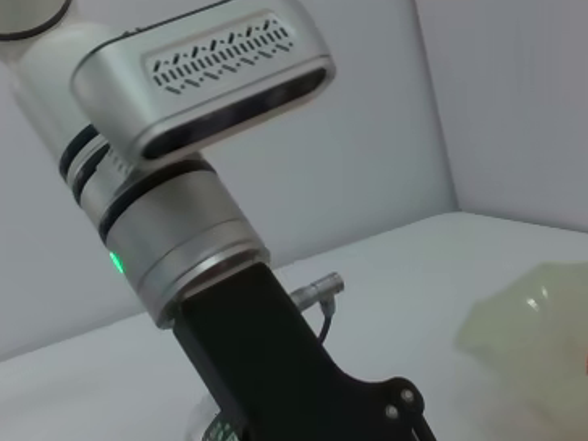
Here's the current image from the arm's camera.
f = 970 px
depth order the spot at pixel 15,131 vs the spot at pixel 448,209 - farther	The spot at pixel 448,209.
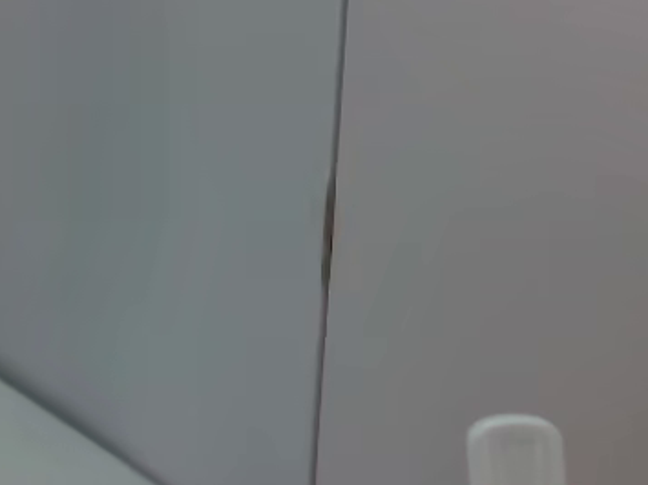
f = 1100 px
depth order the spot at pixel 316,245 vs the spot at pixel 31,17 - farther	The spot at pixel 31,17.
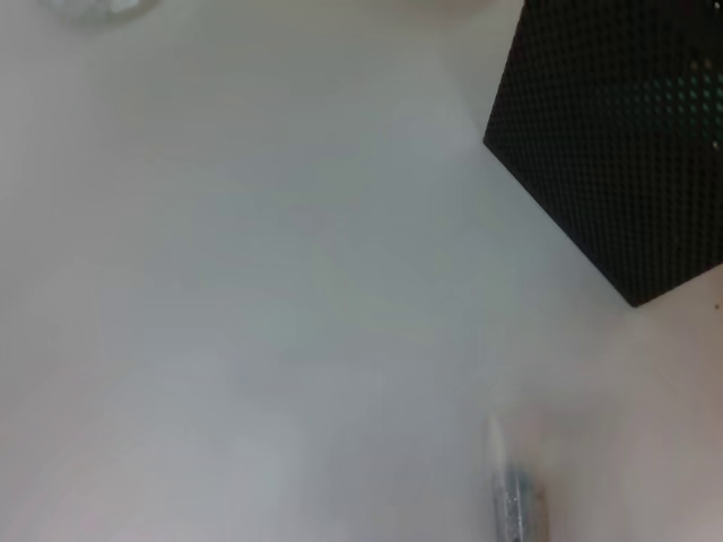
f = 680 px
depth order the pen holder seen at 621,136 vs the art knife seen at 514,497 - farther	The art knife.
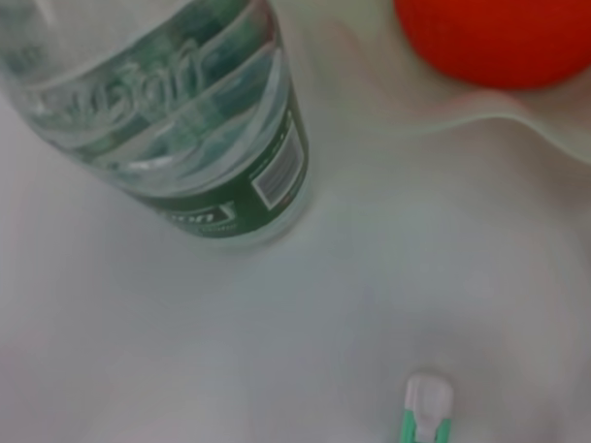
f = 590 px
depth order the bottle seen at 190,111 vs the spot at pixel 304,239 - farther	The spot at pixel 304,239.
